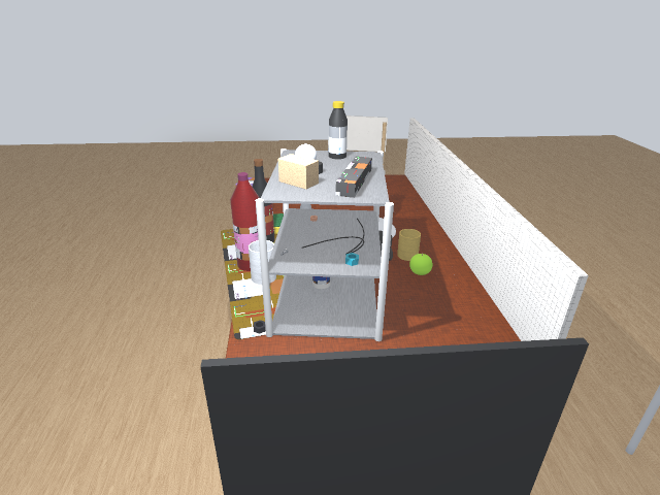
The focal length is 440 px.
1. Between the mug at (408, 244) and pixel (225, 312), how far is it?
A. 0.64 m B. 0.97 m C. 1.46 m D. 0.43 m
C
2. Between the bottle at (337, 131) and the box at (298, 171), how far is it?
A. 0.95 m B. 0.23 m C. 0.12 m D. 0.47 m
B
3. Between pixel (354, 170) and pixel (312, 459), how far is it?
A. 0.67 m B. 1.11 m
A
